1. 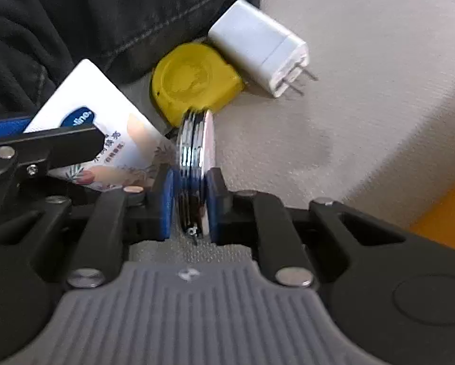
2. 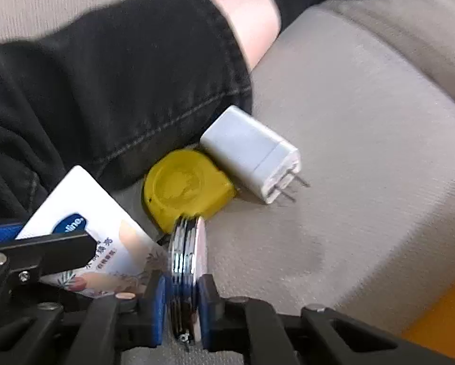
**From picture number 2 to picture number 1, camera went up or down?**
down

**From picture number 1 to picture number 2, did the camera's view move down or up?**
up

